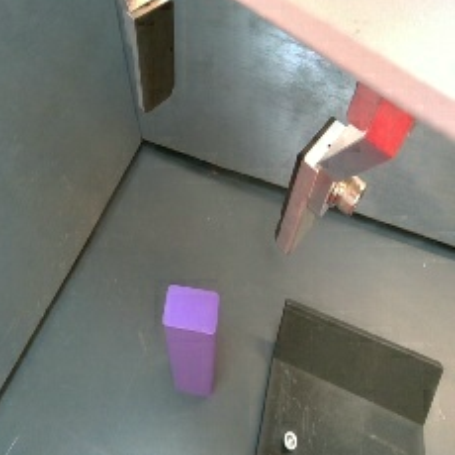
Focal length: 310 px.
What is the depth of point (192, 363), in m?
0.217
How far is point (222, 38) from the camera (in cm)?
36.5
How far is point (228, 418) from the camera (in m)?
0.252
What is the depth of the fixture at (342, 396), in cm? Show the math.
True size ≈ 12.2 cm
Edges: (269, 383), (428, 413)
Size in pixels = sqrt((428 - 269)^2 + (413 - 383)^2) = 162 px
Depth = focal length * true size / size in pixels = 310 * 12.2 / 162 = 23.3 cm
